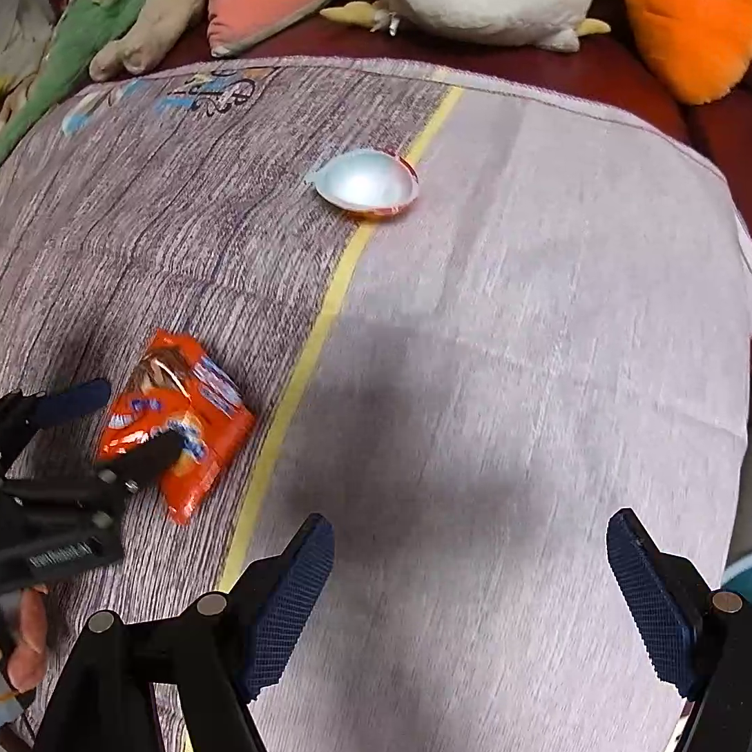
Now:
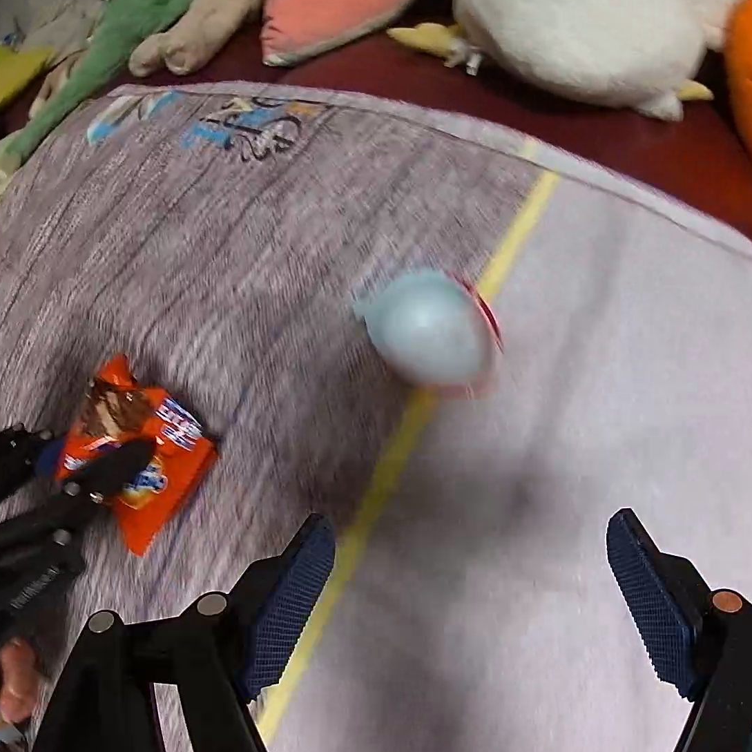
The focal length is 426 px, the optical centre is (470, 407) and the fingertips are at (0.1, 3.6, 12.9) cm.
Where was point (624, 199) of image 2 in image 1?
[519, 98]
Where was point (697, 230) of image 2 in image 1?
[585, 113]
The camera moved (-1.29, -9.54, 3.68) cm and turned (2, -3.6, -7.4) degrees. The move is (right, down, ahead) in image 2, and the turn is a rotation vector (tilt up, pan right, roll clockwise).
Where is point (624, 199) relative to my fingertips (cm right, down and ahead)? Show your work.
Same point in image 1: (519, 98)
Lens distortion: too large to triangulate
Depth by eye ≈ 24.5 cm
Right of the camera ≈ 10.2 cm
Down from the camera ≈ -13.8 cm
From the fingertips = (right, down, depth) − fingertips = (10.2, -13.8, 24.5) − (0.1, 3.6, 12.9) = (10.1, -17.4, 11.6) cm
Between the fingers? no
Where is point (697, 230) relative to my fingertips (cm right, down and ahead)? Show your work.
Same point in image 1: (585, 113)
Lens distortion: too large to triangulate
Depth by eye ≈ 24.0 cm
Right of the camera ≈ 15.3 cm
Down from the camera ≈ -11.9 cm
From the fingertips = (right, down, depth) − fingertips = (15.3, -11.9, 24.0) − (0.1, 3.6, 12.9) = (15.2, -15.5, 11.1) cm
Between the fingers? no
